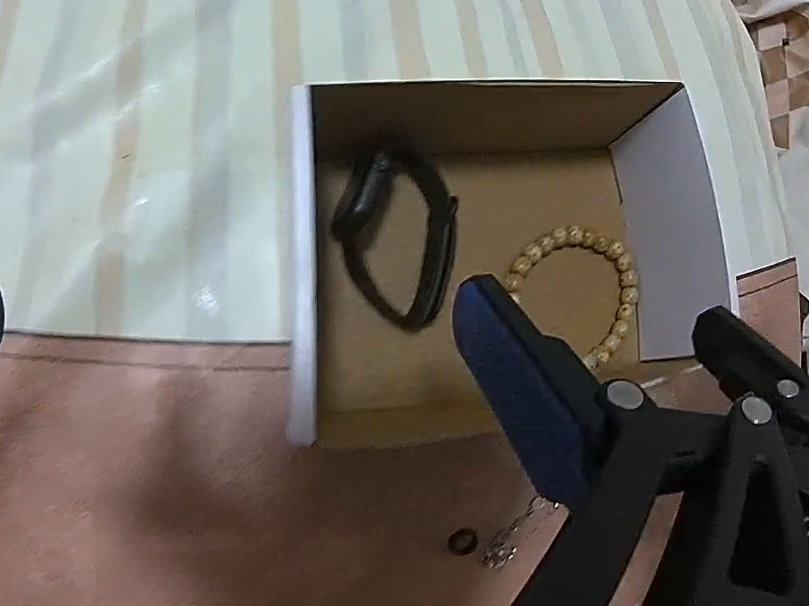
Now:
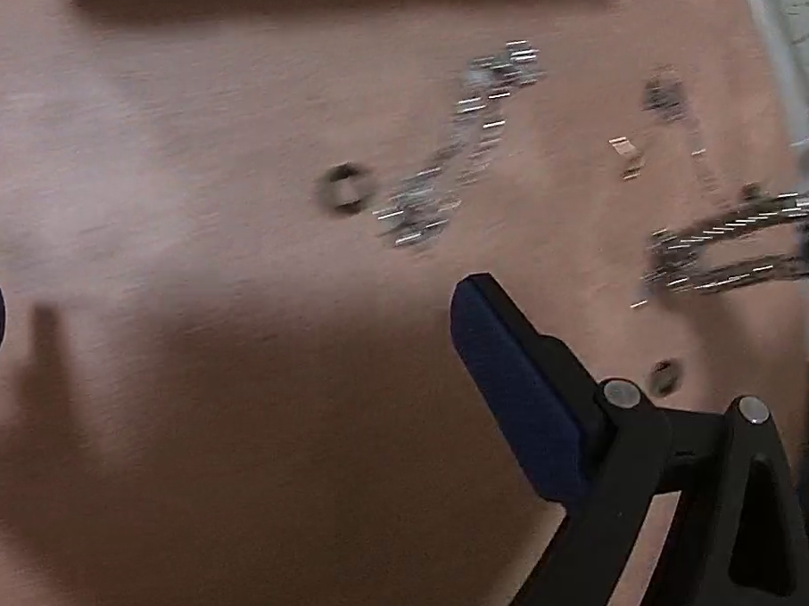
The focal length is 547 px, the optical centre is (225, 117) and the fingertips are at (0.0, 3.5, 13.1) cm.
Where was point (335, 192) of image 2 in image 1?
[452, 544]
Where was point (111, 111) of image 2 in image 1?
[320, 502]
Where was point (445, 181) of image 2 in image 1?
[521, 530]
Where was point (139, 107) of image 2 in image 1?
[338, 498]
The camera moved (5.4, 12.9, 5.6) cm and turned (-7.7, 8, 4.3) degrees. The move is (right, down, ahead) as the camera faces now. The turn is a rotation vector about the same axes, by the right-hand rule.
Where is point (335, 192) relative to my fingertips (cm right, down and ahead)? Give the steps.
Match in image 1: (452, 544)
Lens distortion: too large to triangulate
Depth by eye ≈ 14.2 cm
Right of the camera = (x − centre x) × depth / focal length = (335 − 225) × 14.2 / 547 = 2.9 cm
Down from the camera = (y − centre y) × depth / focal length = (192 − 117) × 14.2 / 547 = 1.9 cm
Offset = (right, down, depth) − fingertips = (2.9, 1.9, 14.2) − (0.0, 3.5, 13.1) = (2.9, -1.6, 1.1) cm
If I closed now, would that point be between the fingertips? maybe
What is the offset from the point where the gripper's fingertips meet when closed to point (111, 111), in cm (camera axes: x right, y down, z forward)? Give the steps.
Match in image 1: (320, 502)
Lens distortion: too large to triangulate
Depth by eye ≈ 14.6 cm
Right of the camera = (x − centre x) × depth / focal length = (111 − 225) × 14.6 / 547 = -3.0 cm
Down from the camera = (y − centre y) × depth / focal length = (111 − 117) × 14.6 / 547 = -0.2 cm
Offset = (right, down, depth) − fingertips = (-3.0, -0.2, 14.6) − (0.0, 3.5, 13.1) = (-3.0, -3.7, 1.5) cm
If I closed now, would that point be between the fingertips? no
